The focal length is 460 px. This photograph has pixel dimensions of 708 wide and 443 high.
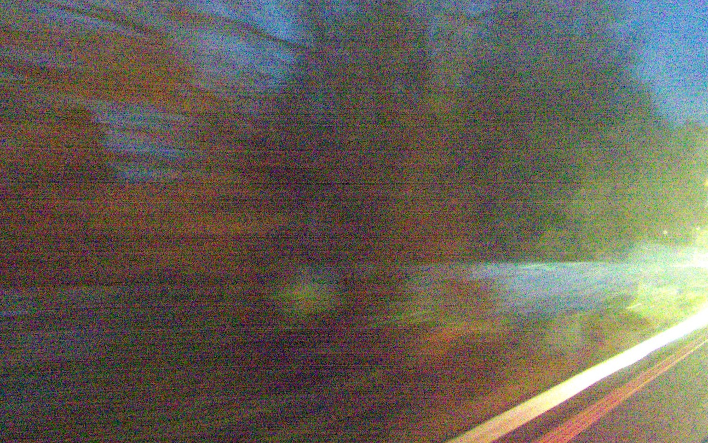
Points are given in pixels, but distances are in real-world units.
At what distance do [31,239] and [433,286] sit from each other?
4.59 m

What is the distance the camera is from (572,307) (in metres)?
9.54

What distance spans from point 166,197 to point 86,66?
2.94 feet

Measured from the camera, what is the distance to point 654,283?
512 inches

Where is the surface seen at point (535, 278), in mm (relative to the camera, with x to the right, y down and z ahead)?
(6046, 1836, 15441)

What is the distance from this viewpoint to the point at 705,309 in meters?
7.86

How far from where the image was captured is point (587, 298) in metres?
10.7

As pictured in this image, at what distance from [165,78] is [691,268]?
60.8 ft

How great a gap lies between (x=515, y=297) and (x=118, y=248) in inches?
407

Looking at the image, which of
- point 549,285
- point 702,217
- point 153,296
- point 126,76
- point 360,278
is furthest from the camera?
point 702,217

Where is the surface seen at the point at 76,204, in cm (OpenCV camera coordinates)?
(-160, -10, 259)

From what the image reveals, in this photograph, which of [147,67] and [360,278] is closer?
[147,67]

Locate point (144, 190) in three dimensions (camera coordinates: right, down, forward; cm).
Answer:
(-136, -19, 291)

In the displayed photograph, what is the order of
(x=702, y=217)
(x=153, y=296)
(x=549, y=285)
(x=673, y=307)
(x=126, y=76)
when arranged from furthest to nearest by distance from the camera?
(x=702, y=217) → (x=549, y=285) → (x=673, y=307) → (x=153, y=296) → (x=126, y=76)

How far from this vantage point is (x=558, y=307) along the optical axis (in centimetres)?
982

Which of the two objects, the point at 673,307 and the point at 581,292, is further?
the point at 581,292

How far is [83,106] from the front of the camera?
8.45 feet

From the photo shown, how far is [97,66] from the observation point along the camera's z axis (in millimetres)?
2593

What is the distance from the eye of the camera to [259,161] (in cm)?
604

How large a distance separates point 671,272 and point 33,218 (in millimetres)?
17903

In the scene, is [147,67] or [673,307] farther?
[673,307]

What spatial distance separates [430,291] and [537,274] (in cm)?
1089

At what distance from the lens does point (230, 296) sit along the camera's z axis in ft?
26.0
